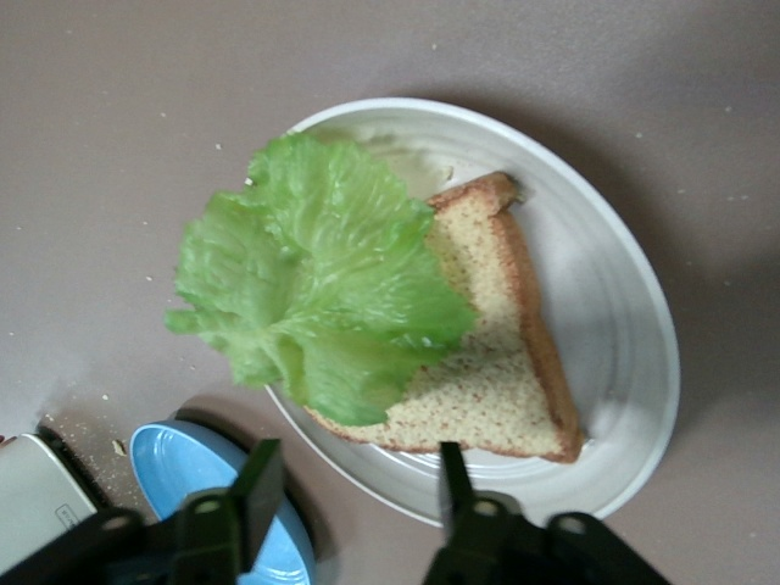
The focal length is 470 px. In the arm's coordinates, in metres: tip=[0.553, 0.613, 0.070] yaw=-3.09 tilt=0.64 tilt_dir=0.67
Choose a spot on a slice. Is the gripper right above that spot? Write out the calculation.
Slice: at (496, 396)
Going straight down, the gripper lands at: (429, 385)
Error right in the image ~ 0.030 m
Error up in the image ~ 0.005 m (measured in the arm's xy plane; from this camera angle, the point appears below the landing spot)
Image right, in the arm's axes = (cos(yaw), sin(yaw)) = (cos(-3.09), sin(-3.09)) = (-0.999, -0.052)
Image up, in the arm's axes = (-sin(yaw), cos(yaw)) = (0.052, -0.999)
Move = error right * image right + error up * image up = 0.030 * (-0.999, -0.052) + 0.005 * (0.052, -0.999) = (-0.030, -0.007) m
Goal = tip + move = (0.553, 0.613) + (-0.030, -0.007) = (0.523, 0.606) m
Distance to move = sqrt((-0.030)**2 + (-0.007)**2) = 0.031 m
Lined up (within 0.02 m)? 0.031 >= 0.02, so no
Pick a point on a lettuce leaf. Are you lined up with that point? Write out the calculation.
Lettuce leaf: at (310, 279)
Going straight down, the gripper lands at: (429, 385)
Error right in the image ~ -0.034 m
Error up in the image ~ 0.055 m
Image right, in the arm's axes = (cos(yaw), sin(yaw)) = (cos(-3.09), sin(-3.09)) = (-0.999, -0.052)
Image up, in the arm's axes = (-sin(yaw), cos(yaw)) = (0.052, -0.999)
Move = error right * image right + error up * image up = -0.034 * (-0.999, -0.052) + 0.055 * (0.052, -0.999) = (0.037, -0.053) m
Goal = tip + move = (0.553, 0.613) + (0.037, -0.053) = (0.590, 0.560) m
Distance to move = sqrt(0.037**2 + (-0.053)**2) = 0.065 m
Lined up (within 0.02 m)? 0.065 >= 0.02, so no
